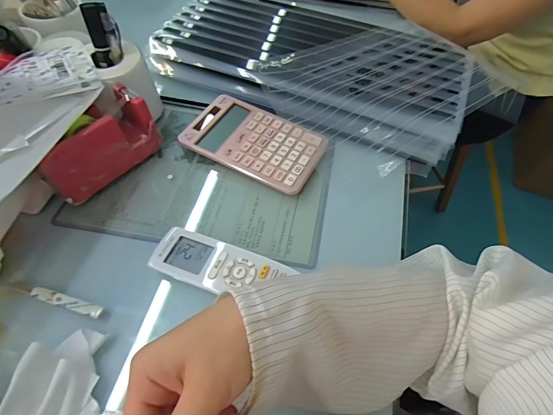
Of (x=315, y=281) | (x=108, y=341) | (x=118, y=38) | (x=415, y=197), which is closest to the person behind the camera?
(x=315, y=281)

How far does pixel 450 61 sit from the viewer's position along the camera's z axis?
1.668 ft

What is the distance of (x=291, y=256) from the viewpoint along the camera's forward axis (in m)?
0.40

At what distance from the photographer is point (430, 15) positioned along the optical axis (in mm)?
621

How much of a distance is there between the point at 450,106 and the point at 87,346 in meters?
0.50

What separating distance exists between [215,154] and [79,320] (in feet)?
0.76

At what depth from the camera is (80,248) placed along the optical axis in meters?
0.41

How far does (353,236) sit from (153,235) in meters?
0.23

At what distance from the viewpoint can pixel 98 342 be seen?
340 mm

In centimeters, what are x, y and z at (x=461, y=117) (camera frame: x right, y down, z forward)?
(24.3, -11.8, 44.0)

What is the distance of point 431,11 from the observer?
2.028ft

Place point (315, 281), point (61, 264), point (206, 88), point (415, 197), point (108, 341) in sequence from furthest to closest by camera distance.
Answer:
point (415, 197)
point (206, 88)
point (61, 264)
point (108, 341)
point (315, 281)

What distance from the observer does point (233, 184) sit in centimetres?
45.3

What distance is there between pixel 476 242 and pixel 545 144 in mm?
461

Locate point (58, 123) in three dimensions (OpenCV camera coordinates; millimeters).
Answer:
(-223, -87, 383)

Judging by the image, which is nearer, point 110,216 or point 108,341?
point 108,341

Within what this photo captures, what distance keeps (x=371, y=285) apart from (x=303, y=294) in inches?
2.31

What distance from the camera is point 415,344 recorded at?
27.6 cm

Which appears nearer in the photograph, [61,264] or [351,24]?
[61,264]

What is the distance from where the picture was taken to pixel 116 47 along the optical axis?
0.45 metres

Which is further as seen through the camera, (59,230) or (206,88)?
(206,88)

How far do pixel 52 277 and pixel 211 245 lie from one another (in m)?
0.17

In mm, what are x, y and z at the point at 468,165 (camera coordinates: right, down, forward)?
(753, -163, 1308)
